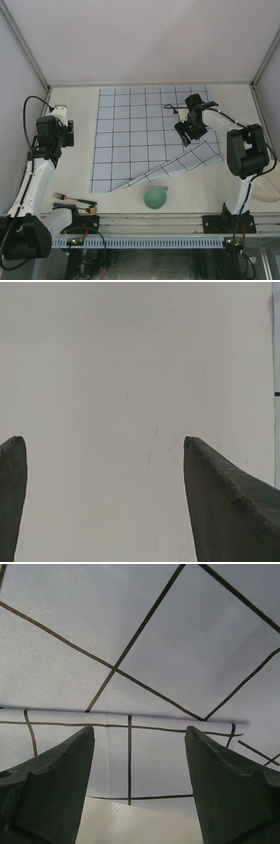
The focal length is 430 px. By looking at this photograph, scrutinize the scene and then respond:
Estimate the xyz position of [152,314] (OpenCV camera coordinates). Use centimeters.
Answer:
(0.9, -7.8, 30.8)

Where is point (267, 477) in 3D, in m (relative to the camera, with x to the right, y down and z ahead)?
(0.085, 0.037, 0.297)

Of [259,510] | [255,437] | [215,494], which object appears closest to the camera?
[259,510]

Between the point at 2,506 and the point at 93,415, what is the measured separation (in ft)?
0.650

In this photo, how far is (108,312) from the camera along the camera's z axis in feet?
1.022

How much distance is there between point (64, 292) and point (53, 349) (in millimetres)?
44

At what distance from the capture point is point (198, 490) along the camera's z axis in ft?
0.419

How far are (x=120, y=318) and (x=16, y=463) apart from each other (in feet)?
0.658

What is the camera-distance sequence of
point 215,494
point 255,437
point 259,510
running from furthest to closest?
point 255,437, point 215,494, point 259,510

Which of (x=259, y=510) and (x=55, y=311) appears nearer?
(x=259, y=510)

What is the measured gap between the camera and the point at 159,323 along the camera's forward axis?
0.307 meters

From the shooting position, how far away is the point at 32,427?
31.6 centimetres

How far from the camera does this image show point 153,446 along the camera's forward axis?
306 mm

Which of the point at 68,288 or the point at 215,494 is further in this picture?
the point at 68,288

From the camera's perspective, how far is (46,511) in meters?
0.314

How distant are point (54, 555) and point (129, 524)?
6.0 centimetres

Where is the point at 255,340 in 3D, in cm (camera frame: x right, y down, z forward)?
(7.9, -5.6, 30.0)

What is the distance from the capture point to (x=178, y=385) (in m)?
0.305

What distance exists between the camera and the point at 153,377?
30.7 centimetres

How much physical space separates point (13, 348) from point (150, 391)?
0.360 ft

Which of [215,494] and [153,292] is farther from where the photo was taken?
[153,292]

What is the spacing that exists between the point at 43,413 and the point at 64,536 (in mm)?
90

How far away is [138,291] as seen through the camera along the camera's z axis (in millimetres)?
309
